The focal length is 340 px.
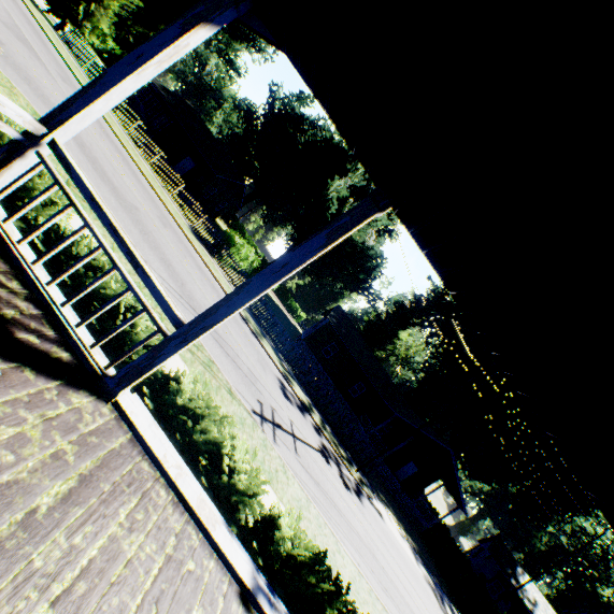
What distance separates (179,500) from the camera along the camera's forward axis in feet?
11.3

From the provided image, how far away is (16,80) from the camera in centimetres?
994

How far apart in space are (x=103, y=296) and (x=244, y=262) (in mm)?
23492

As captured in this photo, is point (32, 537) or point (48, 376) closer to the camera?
point (32, 537)

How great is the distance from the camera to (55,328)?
3379mm

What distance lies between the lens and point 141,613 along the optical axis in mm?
2354

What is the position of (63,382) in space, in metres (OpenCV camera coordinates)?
(-2.21, 0.69, 3.04)

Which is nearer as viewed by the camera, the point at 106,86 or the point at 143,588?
the point at 143,588

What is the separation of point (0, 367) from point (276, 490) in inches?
278

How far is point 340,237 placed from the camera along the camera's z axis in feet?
11.2

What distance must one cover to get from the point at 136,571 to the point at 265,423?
8.64 meters

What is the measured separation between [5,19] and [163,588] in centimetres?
1985

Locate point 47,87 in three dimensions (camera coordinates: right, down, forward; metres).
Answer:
(-9.46, -7.99, 12.43)

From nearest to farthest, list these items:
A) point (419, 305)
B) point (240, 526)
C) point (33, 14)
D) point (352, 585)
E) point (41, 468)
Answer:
1. point (41, 468)
2. point (240, 526)
3. point (352, 585)
4. point (33, 14)
5. point (419, 305)

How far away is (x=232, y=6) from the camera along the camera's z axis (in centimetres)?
345

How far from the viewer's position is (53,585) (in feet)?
6.48

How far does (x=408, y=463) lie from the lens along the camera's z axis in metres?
36.1

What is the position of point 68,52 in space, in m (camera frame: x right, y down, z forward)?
(-14.89, -15.86, 21.32)

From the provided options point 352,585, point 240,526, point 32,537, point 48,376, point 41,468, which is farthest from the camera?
point 352,585

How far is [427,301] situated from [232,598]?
59224 mm

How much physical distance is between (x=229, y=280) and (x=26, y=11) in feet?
57.5

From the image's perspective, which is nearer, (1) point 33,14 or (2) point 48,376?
(2) point 48,376

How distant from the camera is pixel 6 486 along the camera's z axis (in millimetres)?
2084
